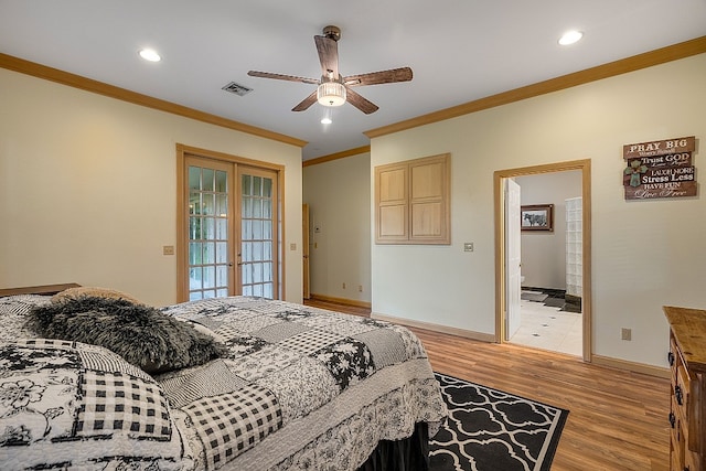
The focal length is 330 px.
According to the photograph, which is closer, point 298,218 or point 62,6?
point 62,6

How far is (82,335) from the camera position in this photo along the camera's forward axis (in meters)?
1.07

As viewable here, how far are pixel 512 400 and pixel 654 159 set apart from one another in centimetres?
240

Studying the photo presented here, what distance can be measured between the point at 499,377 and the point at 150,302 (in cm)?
366

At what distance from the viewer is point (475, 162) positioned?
3.90 meters

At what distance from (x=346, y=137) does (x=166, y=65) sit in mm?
2713

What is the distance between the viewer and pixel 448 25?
2.41 m

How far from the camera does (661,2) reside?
2189 mm

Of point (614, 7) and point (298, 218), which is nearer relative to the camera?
point (614, 7)

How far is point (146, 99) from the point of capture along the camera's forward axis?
3.58 m

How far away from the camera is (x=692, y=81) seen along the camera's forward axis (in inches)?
106

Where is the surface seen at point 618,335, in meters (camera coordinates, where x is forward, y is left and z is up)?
(3.01, -2.45, -0.93)

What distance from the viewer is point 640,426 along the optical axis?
2113mm

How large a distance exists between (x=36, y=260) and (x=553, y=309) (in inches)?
266

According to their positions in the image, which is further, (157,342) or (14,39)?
(14,39)

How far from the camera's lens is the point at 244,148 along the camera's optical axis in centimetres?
457

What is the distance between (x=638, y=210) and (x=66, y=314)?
401 cm

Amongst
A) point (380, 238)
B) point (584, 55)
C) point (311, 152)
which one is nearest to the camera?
point (584, 55)

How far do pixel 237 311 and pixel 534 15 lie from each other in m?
2.88

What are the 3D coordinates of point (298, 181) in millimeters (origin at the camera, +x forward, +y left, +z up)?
(5270, 884, 875)

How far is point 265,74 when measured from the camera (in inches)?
95.3

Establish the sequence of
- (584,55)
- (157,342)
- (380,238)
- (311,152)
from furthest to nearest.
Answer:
(311,152)
(380,238)
(584,55)
(157,342)

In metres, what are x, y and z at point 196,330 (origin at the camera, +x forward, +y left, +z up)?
(1.42, 0.68, -0.41)
